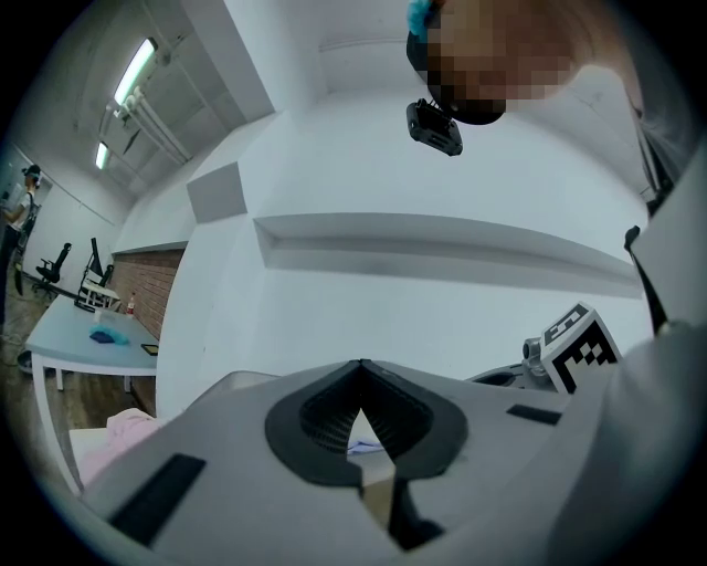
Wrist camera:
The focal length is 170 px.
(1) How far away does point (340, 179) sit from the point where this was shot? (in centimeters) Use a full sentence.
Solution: Point (340, 179) is at a depth of 55.4 cm.
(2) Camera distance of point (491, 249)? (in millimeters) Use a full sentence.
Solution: Seen from the camera, point (491, 249) lies at a depth of 542 mm.
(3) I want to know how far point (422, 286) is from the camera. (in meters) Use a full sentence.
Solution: The z-distance from the camera to point (422, 286) is 0.548 m.
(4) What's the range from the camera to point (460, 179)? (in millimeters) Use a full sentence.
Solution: From the viewpoint of this photo, point (460, 179) is 482 mm away.
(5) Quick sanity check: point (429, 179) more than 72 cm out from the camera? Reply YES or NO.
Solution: NO
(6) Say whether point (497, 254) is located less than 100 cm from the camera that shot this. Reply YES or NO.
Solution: YES
